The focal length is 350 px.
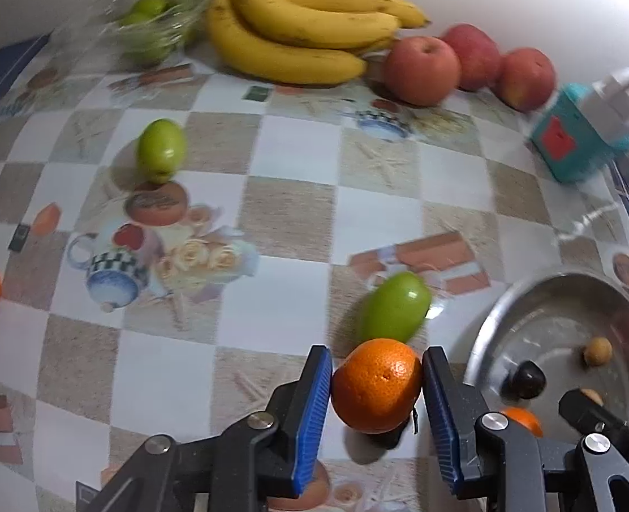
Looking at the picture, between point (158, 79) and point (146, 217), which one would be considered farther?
point (158, 79)

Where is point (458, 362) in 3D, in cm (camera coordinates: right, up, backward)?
(9.4, -7.2, -20.9)

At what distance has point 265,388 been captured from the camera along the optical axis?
19.4 cm

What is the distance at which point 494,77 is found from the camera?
310 mm

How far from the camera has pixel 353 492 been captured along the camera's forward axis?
0.170m

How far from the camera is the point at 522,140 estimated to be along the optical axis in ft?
1.022

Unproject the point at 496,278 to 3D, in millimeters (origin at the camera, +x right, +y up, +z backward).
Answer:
(137, -17, -237)

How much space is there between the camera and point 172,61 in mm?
308

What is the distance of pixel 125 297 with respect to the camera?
8.15 inches

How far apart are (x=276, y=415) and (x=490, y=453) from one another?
53 mm

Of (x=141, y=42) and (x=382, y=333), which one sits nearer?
(x=382, y=333)

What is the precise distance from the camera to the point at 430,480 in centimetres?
17.5

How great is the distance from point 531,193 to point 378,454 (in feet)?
0.866

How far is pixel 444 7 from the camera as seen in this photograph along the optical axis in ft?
1.040

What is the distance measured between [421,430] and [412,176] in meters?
0.190

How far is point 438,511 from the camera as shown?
165mm

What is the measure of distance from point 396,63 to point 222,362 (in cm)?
27.9

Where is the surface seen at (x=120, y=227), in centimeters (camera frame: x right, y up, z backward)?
(-14.3, 2.1, -22.6)

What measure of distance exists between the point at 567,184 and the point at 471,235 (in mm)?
167

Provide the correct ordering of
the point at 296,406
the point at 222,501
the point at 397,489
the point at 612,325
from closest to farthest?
the point at 222,501 → the point at 296,406 → the point at 397,489 → the point at 612,325

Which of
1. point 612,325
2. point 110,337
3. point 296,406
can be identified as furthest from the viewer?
point 612,325

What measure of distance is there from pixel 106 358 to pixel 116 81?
27.4 cm

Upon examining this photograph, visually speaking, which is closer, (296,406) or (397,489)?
(296,406)
